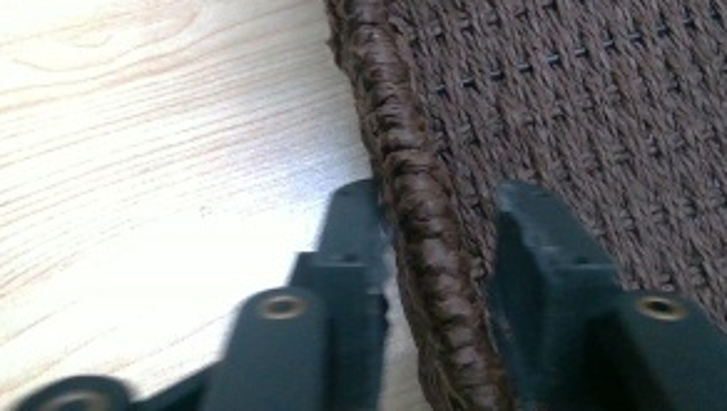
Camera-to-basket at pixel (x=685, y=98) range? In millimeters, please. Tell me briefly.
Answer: Estimated at 204 millimeters.
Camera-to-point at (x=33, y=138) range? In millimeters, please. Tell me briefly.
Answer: Estimated at 224 millimeters.
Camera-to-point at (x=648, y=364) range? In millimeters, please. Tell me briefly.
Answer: Estimated at 61 millimeters.
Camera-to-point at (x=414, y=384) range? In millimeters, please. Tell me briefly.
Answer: Estimated at 184 millimeters.
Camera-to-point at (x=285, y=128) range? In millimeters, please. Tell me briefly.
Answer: Estimated at 218 millimeters.
